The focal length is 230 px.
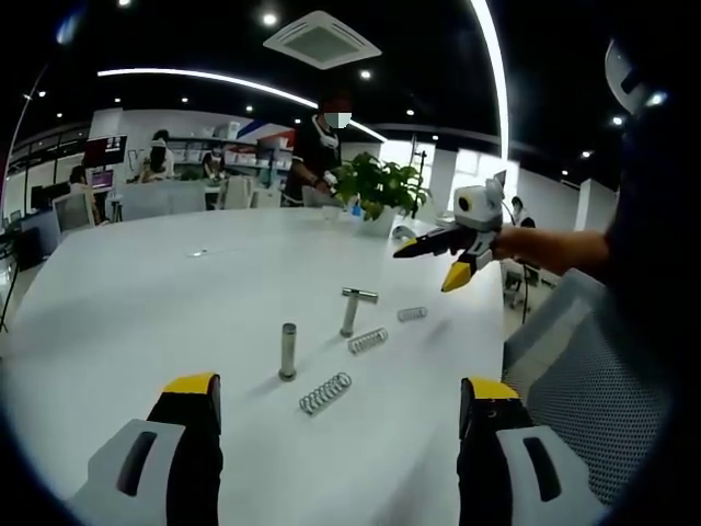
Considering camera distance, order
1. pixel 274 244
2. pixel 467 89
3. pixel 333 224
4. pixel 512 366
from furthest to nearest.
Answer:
1. pixel 467 89
2. pixel 333 224
3. pixel 274 244
4. pixel 512 366

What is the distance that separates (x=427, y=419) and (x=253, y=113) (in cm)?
551.1

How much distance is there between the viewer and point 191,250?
448mm

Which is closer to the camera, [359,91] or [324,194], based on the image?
[324,194]

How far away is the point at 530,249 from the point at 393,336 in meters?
0.265

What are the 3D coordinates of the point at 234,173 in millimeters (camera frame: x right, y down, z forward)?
(-2280, -2005, 4058)

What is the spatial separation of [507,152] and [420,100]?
2.181 meters

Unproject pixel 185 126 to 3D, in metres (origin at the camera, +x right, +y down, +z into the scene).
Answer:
(-3.109, -2.808, 3.009)

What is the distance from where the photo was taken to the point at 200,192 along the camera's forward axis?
95.4 centimetres

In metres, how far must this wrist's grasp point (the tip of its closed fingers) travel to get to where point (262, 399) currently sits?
0.103

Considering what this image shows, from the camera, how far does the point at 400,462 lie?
0.126m

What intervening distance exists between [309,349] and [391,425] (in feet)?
0.396

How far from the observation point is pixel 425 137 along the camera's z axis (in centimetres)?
452.8

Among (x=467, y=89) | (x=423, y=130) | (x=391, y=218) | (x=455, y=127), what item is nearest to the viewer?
(x=391, y=218)

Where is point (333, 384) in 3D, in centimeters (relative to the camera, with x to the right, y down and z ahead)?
(-1.1, 10.2, 19.2)

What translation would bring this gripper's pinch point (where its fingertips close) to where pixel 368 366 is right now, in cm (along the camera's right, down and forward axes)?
(2.0, 4.2, 11.4)

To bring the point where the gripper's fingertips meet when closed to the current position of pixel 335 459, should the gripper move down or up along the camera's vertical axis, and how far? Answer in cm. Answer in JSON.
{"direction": "down", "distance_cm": 7.6}

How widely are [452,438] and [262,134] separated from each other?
5494 millimetres

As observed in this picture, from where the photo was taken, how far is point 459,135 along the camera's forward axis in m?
4.038

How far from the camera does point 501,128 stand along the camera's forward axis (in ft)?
9.868

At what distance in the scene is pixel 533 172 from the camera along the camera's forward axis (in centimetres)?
331.5

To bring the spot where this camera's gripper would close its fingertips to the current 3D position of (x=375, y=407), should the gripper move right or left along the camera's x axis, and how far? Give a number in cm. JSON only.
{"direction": "right", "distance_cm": 2.2}

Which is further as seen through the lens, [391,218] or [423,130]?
[423,130]

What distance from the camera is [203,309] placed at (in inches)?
10.35

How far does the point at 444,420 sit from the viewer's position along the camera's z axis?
166 millimetres

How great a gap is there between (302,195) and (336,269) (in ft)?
3.807
